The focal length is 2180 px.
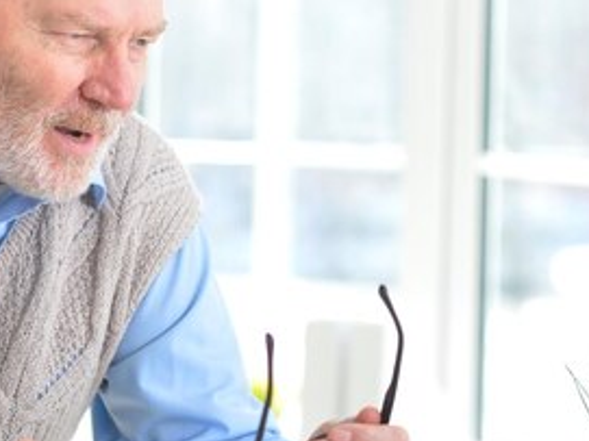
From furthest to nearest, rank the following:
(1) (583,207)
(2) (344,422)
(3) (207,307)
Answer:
1. (1) (583,207)
2. (3) (207,307)
3. (2) (344,422)

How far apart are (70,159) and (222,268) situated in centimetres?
221

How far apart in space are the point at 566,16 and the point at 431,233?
448 millimetres

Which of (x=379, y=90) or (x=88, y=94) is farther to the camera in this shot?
(x=379, y=90)

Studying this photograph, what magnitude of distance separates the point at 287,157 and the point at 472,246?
45cm

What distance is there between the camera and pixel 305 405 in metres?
3.34

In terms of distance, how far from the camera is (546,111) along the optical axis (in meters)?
3.84

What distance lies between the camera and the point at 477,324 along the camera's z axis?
153 inches

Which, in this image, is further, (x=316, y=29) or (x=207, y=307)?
(x=316, y=29)

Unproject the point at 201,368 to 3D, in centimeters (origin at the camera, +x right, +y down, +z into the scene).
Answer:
(-9, 15, 217)

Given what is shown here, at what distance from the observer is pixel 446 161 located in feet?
12.7

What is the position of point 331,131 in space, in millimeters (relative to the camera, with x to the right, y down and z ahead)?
(69, -167, 4083)

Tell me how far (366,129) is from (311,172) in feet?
0.45

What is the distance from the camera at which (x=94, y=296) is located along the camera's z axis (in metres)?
2.10

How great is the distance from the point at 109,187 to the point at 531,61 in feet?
6.00

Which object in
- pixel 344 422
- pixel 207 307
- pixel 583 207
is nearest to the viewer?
pixel 344 422

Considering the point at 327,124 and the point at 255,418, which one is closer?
the point at 255,418

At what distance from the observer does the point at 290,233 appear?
4.12 metres

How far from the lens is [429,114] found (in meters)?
3.87

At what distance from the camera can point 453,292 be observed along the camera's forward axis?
12.7 ft

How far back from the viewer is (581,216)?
3813mm

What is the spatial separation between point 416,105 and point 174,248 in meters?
1.76

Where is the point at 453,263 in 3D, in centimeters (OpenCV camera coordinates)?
(28, 8, 388)
